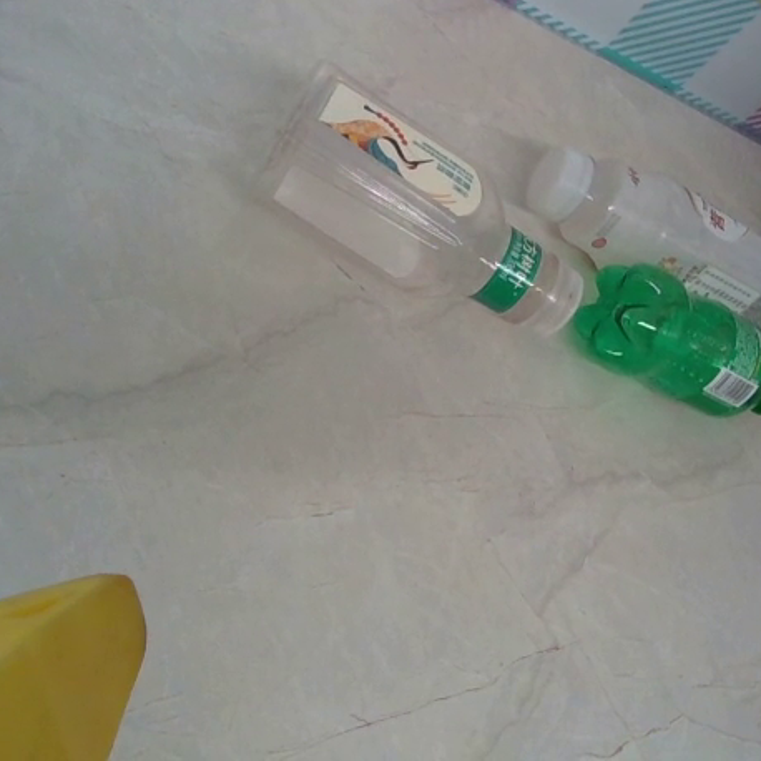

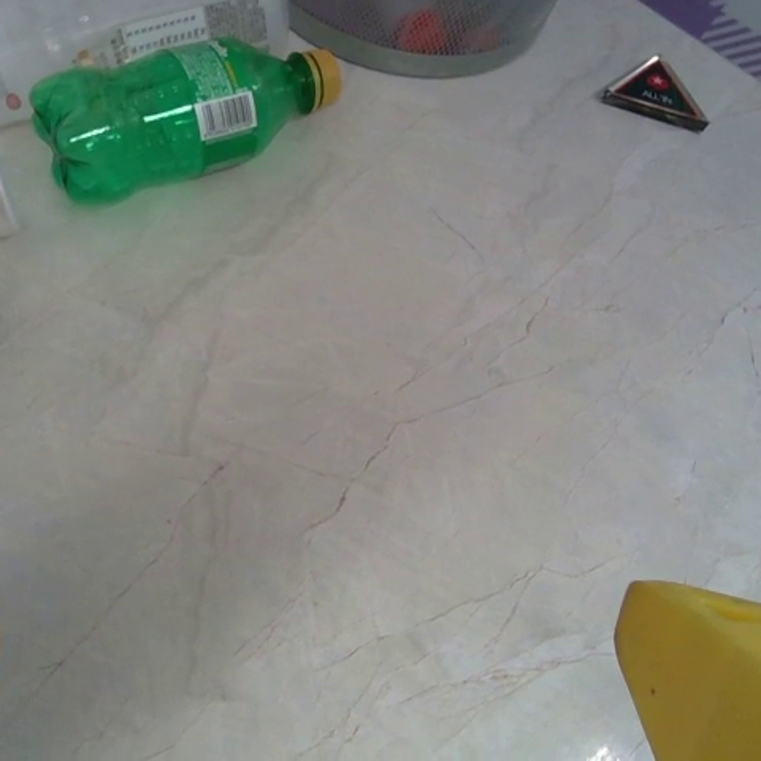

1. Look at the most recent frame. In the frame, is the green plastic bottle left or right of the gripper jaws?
left
